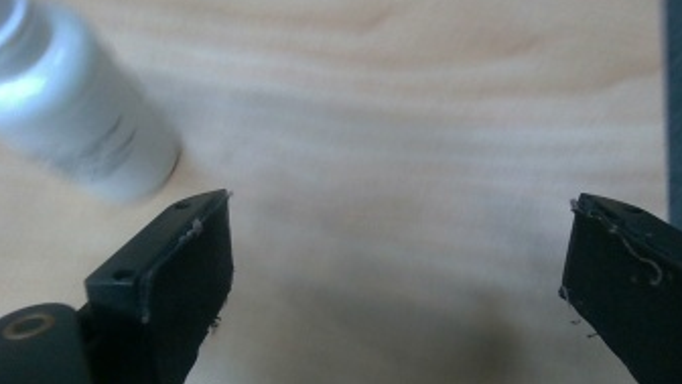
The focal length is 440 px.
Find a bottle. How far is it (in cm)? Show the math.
Pixel: (47, 106)
Opposite edges: (3, 139), (76, 17)
Size in the image = sqrt((76 - 3)**2 + (139 - 17)**2) = 142 px
Real size ~ 2.9 cm
Depth = focal length * real size / size in the image = 440 * 2.9 / 142 = 9.0 cm
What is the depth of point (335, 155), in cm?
13.7
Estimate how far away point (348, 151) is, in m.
0.138
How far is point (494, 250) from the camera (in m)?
0.127
